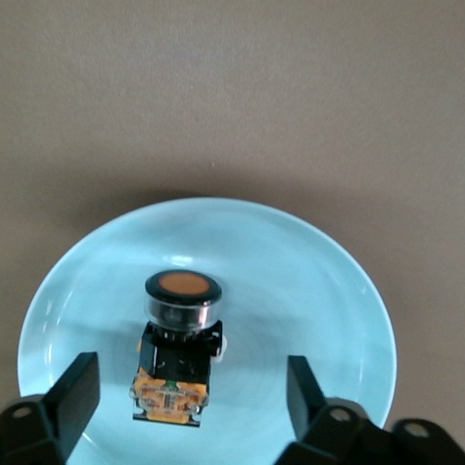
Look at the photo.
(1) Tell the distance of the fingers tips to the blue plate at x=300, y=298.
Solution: Estimated at 6.3 cm.
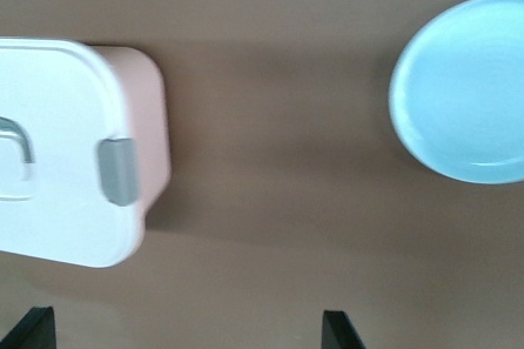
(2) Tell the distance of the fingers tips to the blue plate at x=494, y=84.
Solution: Estimated at 40.8 cm.
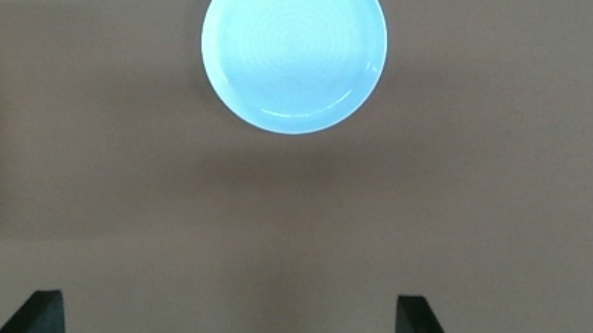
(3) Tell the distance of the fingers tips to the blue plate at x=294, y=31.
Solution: Estimated at 43.1 cm.
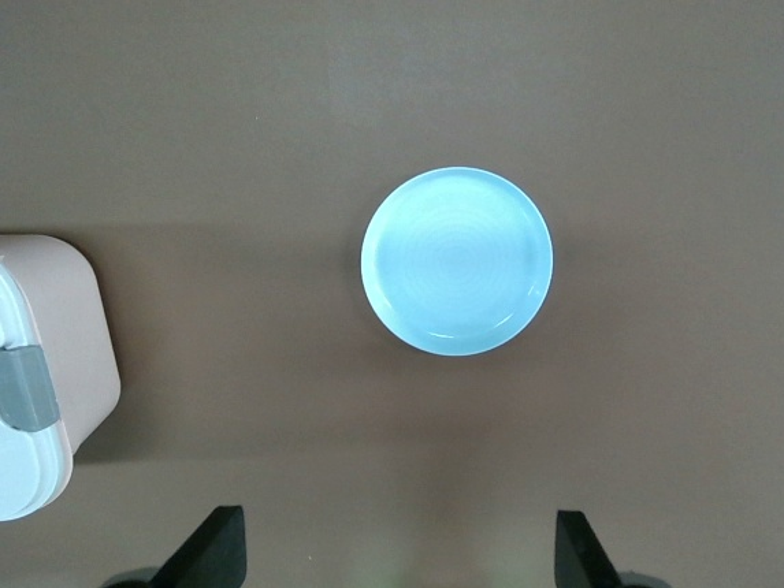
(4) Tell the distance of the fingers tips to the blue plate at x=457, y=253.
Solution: Estimated at 38.1 cm.
